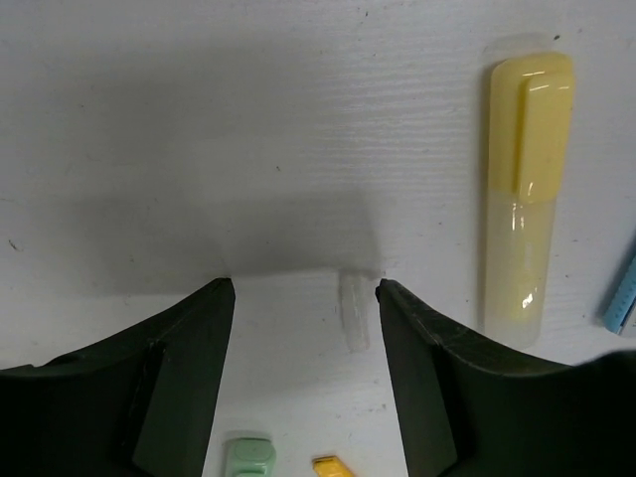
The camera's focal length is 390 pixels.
**Question:** distance camera pixel 160,122
**Answer:** about 12.0 cm

**Question:** how far is pixel 296,91 from pixel 144,158 in real life
**Answer:** about 5.3 cm

**Question:** Is pixel 184,332 less than 5.9 cm from the camera?
**Answer:** no

**Question:** Depth reading at pixel 296,91?
**Answer:** about 12.0 cm

**Question:** Distance of pixel 184,332 relative to pixel 440,38?
**Answer:** about 11.1 cm

